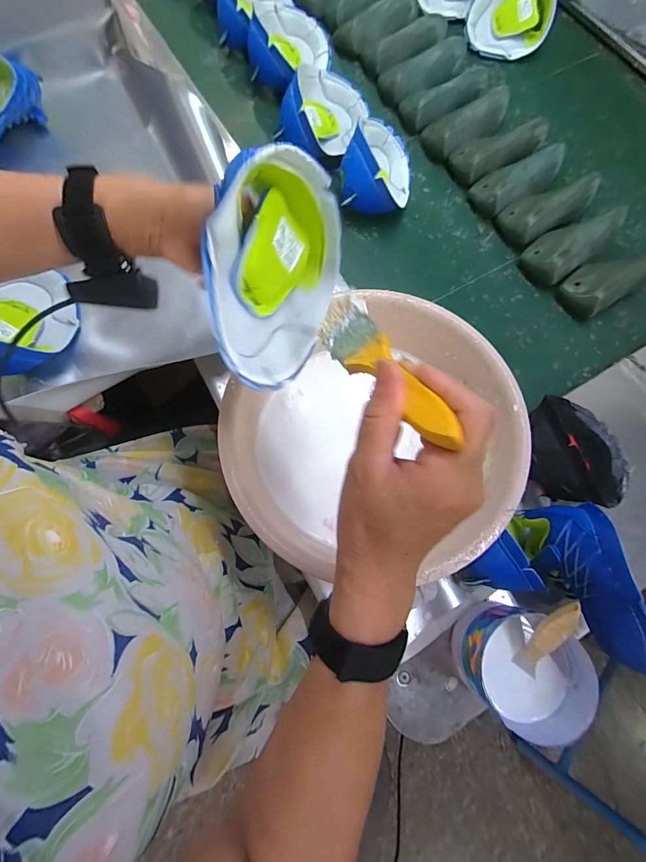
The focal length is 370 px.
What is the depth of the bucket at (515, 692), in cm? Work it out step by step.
Edge pixels: (470, 607), (587, 731)
True span parallel to the image plane ≈ 17.5 cm
Span in pixels = √((587 − 470)² + (731 − 607)²) = 170 px
Depth = focal length × true span / span in pixels = 370 × 17.5 / 170 = 38.1 cm
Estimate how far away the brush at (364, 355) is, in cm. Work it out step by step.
Edge pixels: (331, 299), (460, 450)
True span parallel to the image plane ≈ 12.0 cm
Span in pixels = √((460 − 331)² + (450 − 299)²) = 199 px
Depth = focal length × true span / span in pixels = 370 × 12.0 / 199 = 22.3 cm
